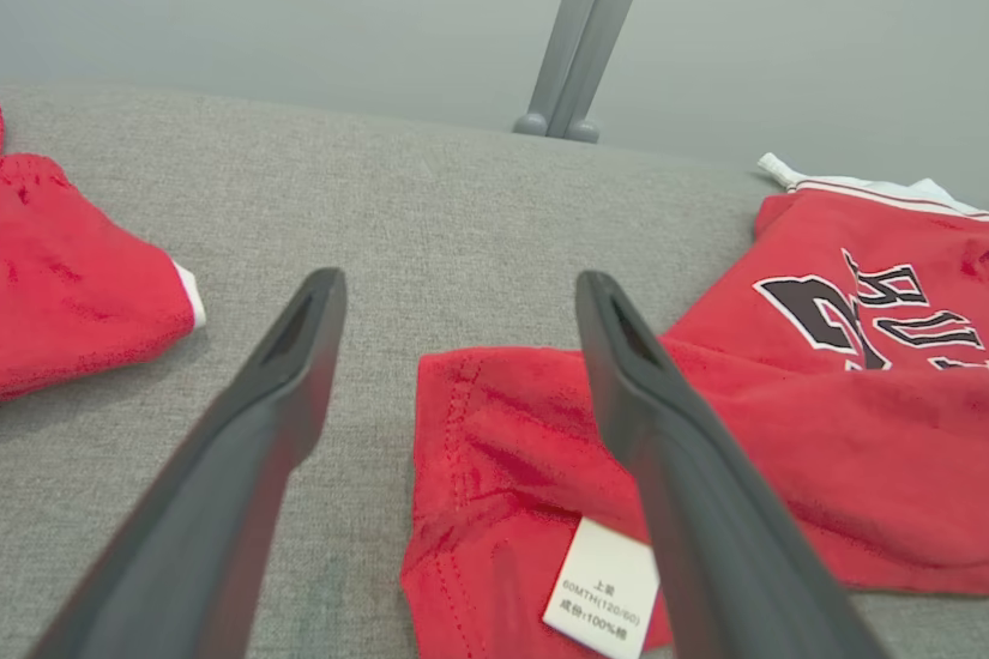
Between the white tag and the jersey at (977, 448), which is further from where the shot was taken?
the jersey
How about the white tag, does it exceed 1 cm across?
yes
How much is the distance from the white tag at (610, 580) to the jersey at (977, 448)?
approximately 16 cm
